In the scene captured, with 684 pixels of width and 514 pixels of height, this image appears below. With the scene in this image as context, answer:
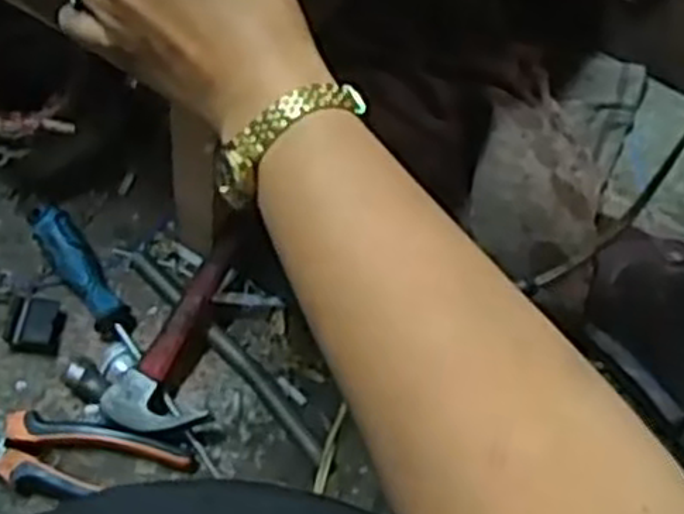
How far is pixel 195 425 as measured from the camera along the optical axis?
678mm

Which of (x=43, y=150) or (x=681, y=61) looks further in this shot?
(x=681, y=61)

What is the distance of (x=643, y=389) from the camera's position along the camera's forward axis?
0.702 meters

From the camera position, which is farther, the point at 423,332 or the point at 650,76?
the point at 650,76

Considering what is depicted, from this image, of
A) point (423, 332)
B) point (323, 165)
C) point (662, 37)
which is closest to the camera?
point (423, 332)

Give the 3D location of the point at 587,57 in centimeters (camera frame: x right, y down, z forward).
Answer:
(20.8, -17.2, 86.5)

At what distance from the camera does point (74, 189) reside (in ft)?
2.443

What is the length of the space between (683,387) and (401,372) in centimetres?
43.9

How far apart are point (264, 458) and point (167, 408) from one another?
2.97 inches

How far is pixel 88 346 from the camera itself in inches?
27.61

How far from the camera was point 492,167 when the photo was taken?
0.725 m

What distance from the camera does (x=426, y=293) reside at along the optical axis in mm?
307

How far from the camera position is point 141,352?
697mm

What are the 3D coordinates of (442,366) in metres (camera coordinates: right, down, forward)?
(0.028, 0.031, 0.290)

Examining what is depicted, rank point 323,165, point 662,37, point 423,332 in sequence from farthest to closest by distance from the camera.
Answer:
1. point 662,37
2. point 323,165
3. point 423,332

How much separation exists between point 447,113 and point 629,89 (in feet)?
0.593

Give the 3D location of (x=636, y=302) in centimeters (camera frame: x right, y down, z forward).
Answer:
(20.0, 3.1, 70.9)

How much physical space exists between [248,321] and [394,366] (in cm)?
43.3

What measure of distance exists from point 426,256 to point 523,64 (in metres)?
0.510

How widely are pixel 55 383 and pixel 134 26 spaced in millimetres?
365

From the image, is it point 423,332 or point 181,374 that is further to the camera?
point 181,374

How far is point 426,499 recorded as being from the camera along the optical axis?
27.6cm

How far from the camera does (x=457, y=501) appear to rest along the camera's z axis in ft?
0.880
